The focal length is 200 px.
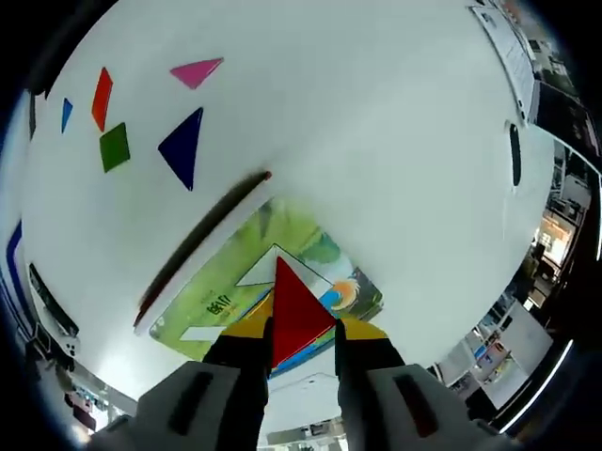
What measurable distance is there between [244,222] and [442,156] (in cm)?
18.9

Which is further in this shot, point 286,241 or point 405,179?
point 405,179

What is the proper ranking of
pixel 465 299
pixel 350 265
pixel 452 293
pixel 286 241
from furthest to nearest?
pixel 465 299 → pixel 452 293 → pixel 350 265 → pixel 286 241

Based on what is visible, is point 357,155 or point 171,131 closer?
point 171,131

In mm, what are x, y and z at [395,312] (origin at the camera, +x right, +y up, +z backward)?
(128, -119, -236)

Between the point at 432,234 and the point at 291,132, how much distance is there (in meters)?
0.182

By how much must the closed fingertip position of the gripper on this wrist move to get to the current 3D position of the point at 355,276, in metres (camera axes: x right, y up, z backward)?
(0.032, 0.014, -0.030)

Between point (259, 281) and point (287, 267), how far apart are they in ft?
0.084

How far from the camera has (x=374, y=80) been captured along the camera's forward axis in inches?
4.49

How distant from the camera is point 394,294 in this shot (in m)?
0.216

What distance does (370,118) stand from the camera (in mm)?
127

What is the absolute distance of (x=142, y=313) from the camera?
0.129 m

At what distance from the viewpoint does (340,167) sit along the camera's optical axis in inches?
5.45

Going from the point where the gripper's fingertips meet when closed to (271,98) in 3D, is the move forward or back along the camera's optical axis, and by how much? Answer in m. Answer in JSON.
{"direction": "back", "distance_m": 0.019}

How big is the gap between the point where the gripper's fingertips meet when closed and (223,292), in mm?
71

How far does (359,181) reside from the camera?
0.478 ft

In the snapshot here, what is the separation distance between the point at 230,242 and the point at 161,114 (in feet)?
0.344

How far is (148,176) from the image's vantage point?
0.355 ft

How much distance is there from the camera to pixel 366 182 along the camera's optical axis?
0.483 ft

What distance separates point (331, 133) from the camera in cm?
12.7

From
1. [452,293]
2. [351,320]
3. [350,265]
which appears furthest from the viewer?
[452,293]

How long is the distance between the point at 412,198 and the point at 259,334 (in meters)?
0.165

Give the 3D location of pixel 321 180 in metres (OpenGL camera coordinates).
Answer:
(0.013, 0.033, -0.139)

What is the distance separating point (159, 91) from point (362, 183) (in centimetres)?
16.9

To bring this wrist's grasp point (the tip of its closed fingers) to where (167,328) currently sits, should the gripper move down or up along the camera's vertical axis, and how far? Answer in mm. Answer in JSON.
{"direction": "down", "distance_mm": 38}

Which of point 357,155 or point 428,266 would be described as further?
point 428,266

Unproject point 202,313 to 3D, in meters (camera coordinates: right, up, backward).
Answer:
(-0.082, -0.071, -0.136)
